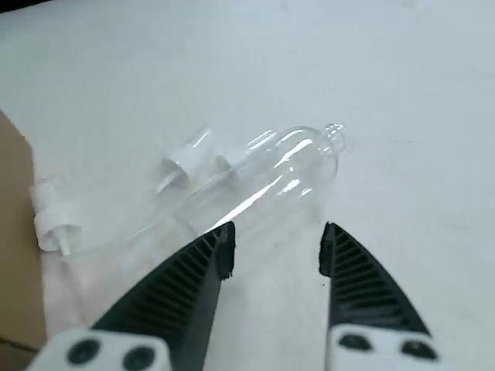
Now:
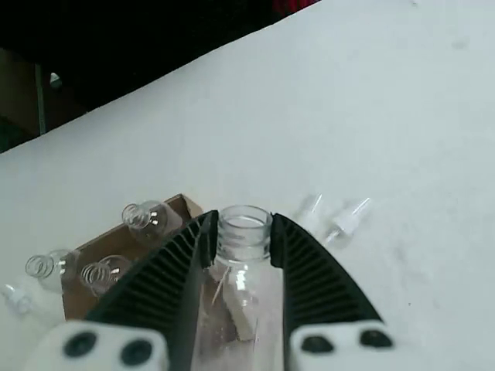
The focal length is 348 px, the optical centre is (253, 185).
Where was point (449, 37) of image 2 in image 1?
out of view
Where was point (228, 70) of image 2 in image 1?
out of view
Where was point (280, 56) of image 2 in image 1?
out of view
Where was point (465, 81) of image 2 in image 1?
[411, 26]
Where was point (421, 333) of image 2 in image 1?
hidden
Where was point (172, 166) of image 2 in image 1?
[24, 71]
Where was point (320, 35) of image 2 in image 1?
out of view
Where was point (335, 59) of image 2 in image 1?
out of view
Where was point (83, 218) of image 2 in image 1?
out of view
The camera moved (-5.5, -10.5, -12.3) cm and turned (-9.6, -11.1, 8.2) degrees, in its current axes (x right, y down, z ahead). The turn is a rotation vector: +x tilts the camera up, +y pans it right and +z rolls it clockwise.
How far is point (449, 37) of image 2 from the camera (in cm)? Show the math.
Same point in image 1: out of view, so can't triangulate
Estimated depth ≈ 41.2 cm
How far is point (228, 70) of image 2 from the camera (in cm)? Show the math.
Same point in image 1: out of view, so can't triangulate
Estimated depth ≈ 49.3 cm
